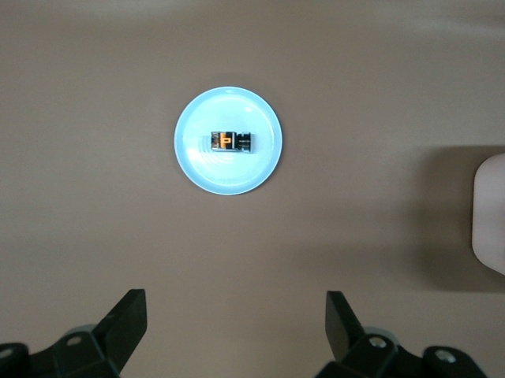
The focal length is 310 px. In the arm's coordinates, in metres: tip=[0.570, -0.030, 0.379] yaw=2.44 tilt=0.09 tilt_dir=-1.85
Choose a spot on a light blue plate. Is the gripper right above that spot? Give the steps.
Light blue plate: at (225, 108)
Spot straight below the gripper: (257, 224)
Error right in the picture ≈ -0.051 m
Error up in the picture ≈ 0.207 m
Picture right, in the arm's axes = (cos(yaw), sin(yaw)) = (cos(2.44), sin(2.44)) = (-0.764, 0.645)
Picture up, in the arm's axes = (-sin(yaw), cos(yaw)) = (-0.645, -0.764)
Move = error right · picture right + error up · picture up = -0.051 · (-0.764, 0.645) + 0.207 · (-0.645, -0.764) = (-0.095, -0.191) m
Target = tip + move = (0.570, -0.030) + (-0.095, -0.191) = (0.475, -0.221) m
Distance to move = √((-0.095)² + (-0.191)²) = 0.213 m
Lined up (within 0.02 m)? 0.213 ≥ 0.02, so no
